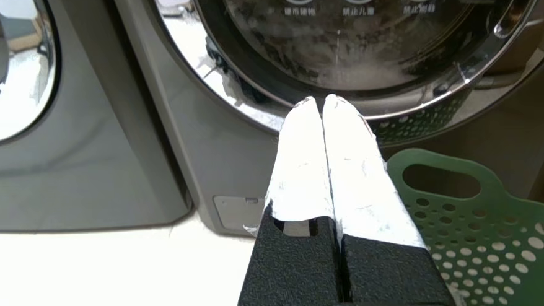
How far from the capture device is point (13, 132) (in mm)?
720

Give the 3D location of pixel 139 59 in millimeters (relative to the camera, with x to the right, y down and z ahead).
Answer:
(-203, -143, 620)

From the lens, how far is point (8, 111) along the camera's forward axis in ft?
2.26

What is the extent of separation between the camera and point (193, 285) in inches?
32.57

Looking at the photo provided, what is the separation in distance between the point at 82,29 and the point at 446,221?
606 millimetres

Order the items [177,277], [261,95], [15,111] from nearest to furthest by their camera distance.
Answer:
[261,95], [15,111], [177,277]

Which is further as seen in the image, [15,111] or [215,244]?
[215,244]

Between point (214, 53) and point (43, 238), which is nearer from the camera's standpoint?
point (214, 53)

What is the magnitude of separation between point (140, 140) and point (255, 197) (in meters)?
0.24

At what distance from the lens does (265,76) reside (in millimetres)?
574

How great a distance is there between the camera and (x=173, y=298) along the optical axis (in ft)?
2.68

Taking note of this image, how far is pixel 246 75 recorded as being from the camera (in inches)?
22.16

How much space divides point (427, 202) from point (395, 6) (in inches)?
11.08

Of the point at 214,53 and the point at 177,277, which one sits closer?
the point at 214,53

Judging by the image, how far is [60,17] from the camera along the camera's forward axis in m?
0.58

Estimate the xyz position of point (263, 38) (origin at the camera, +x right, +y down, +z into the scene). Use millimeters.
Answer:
(-12, -155, 537)

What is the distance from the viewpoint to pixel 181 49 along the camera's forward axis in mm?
561

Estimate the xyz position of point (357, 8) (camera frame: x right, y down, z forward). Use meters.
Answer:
(0.107, -0.179, 0.491)

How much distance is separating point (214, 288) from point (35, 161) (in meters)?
0.42

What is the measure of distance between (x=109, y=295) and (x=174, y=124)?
0.40 m

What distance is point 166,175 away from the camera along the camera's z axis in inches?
32.78

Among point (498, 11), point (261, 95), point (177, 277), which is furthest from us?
point (177, 277)

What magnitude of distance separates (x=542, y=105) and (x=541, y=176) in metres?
0.17
